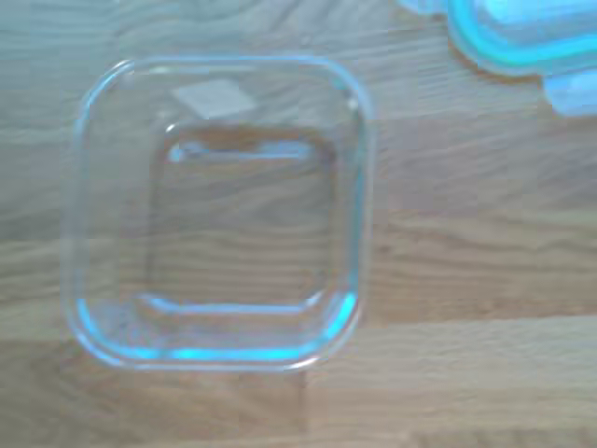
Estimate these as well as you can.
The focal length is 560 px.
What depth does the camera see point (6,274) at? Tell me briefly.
Estimated at 11.5 in.
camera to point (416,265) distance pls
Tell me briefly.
About 11.1 in from the camera.
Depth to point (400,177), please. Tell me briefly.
The camera is 11.2 in from point (400,177).
